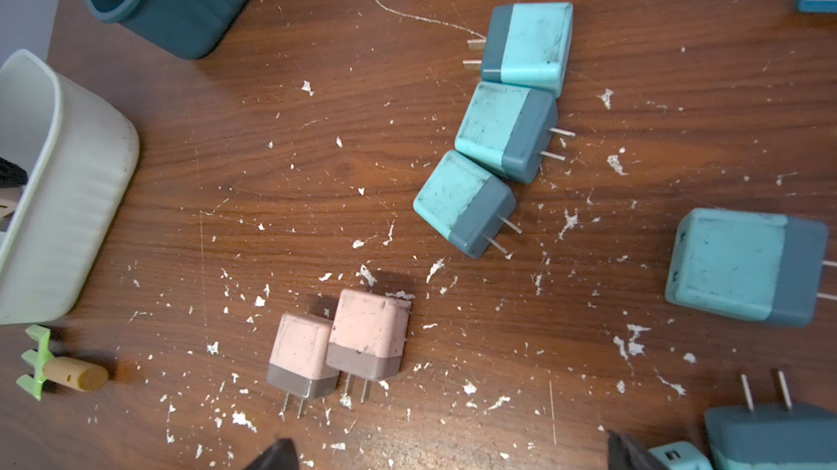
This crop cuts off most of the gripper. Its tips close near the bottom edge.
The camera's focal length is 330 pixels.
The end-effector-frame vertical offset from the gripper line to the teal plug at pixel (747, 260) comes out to 3 centimeters up.
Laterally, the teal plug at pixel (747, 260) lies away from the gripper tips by 13 centimeters right.
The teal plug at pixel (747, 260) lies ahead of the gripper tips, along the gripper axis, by 6 centimeters.
